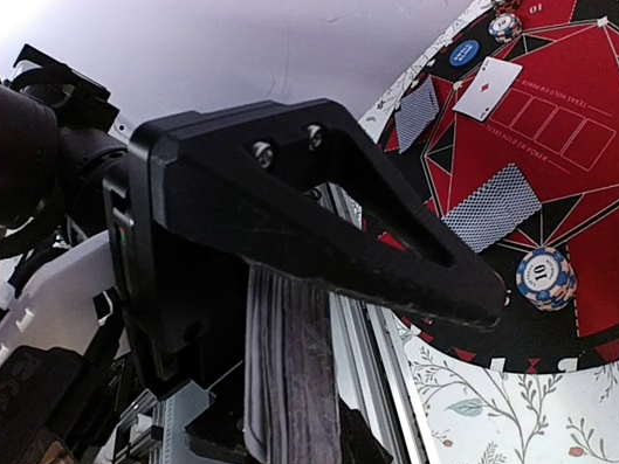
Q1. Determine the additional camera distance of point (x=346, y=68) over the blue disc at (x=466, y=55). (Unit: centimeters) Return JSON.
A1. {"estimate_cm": 16.6}

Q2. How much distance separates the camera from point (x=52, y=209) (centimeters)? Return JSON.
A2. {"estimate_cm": 13.9}

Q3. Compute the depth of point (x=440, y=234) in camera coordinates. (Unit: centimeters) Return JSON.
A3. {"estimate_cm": 9.5}

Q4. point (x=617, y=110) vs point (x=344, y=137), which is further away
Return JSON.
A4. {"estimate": "point (x=617, y=110)"}

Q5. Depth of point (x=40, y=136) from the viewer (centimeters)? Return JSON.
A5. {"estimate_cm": 12.4}

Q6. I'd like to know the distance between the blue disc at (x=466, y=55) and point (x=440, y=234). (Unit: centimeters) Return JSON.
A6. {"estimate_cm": 47.4}

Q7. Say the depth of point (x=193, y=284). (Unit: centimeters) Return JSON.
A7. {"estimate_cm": 11.0}

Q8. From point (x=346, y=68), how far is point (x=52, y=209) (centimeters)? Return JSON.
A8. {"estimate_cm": 58.6}

